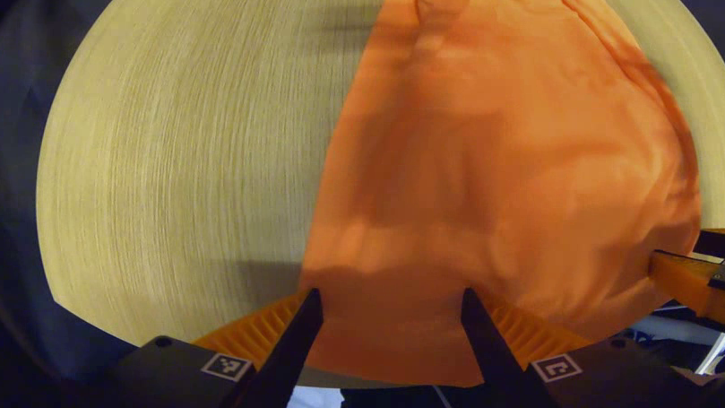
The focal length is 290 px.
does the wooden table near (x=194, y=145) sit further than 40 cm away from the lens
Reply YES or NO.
NO.
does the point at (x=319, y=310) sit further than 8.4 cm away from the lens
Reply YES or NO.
YES.
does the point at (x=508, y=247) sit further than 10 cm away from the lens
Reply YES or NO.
YES.
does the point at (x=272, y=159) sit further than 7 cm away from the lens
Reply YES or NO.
YES.
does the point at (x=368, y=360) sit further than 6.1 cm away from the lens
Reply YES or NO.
YES.
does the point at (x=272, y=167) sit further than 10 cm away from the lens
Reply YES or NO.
YES.
